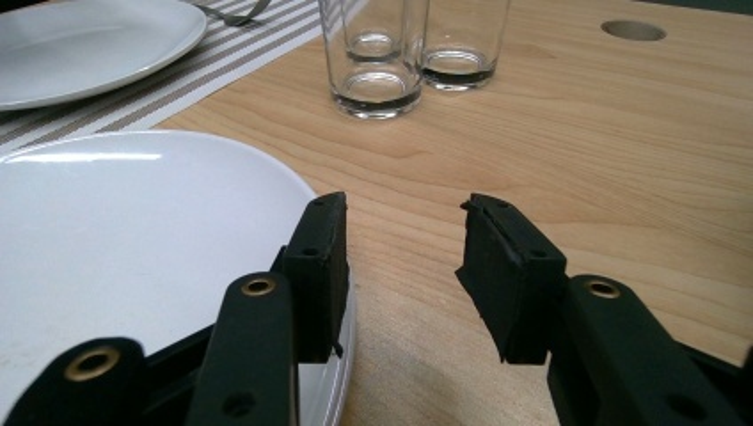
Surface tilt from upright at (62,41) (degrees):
89 deg
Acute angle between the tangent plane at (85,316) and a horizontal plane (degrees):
1 deg
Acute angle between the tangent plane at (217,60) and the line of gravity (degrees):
90 deg
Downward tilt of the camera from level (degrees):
45 deg
